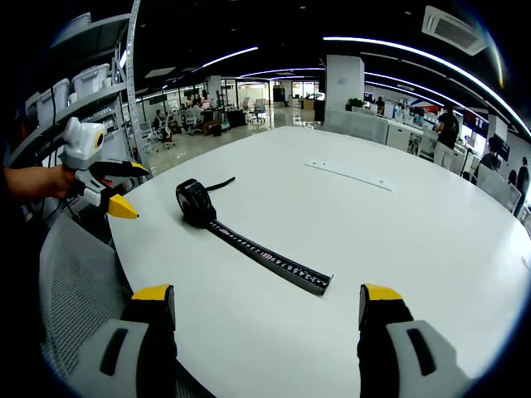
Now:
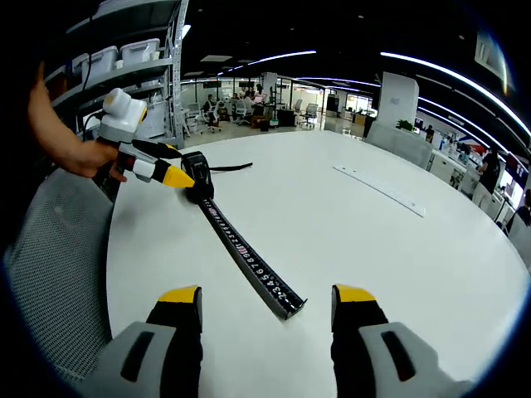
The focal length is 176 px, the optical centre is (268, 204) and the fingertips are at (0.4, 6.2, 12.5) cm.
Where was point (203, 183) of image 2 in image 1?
[206, 208]
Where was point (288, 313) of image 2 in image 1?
[324, 289]
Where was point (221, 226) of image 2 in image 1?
[239, 242]
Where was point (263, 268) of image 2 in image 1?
[291, 264]
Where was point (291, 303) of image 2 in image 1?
[322, 282]
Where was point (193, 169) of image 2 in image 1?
[195, 198]
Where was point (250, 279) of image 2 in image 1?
[283, 275]
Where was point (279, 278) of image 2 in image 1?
[306, 267]
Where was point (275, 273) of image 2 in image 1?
[301, 265]
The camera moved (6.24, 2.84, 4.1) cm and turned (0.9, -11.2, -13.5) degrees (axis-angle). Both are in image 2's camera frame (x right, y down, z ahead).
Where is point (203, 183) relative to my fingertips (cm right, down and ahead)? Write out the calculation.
Match in image 1: (206, 208)
Lens distortion: small
With the camera's turn undone = (206, 208) rotated by (-0.9, 11.2, 13.5) degrees = (243, 201)
Disparity in x = 243 - 203 = 40 px
Pixels from centre = 243 - 268 = -25 px
Depth = (focal length * move right - pixels from centre * move ahead) / disparity = (176 * 6.24 - (-25) * 4.1) / 40 = (1098.24 - (-102.5)) / 40 = 1200.74 / 40 = 30.0 cm
Right of the camera ≈ -11.7 cm
Down from the camera ≈ -3.8 cm
From the fingertips = (right, down, depth) - fingertips = (-11.7, -3.8, 30.0) - (0.4, 6.2, 12.5) = (-12.1, -10.0, 17.5) cm
Between the fingers? no
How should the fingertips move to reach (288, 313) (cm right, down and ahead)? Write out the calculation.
Match in image 1: (324, 289)
Lens distortion: too large to triangulate
Depth by eye ≈ 14.5 cm
Right of the camera ≈ 1.9 cm
Down from the camera ≈ 10.5 cm
From the fingertips = (right, down, depth) - fingertips = (1.9, 10.5, 14.5) - (0.4, 6.2, 12.5) = (1.5, 4.3, 2.0) cm
Between the fingers? no
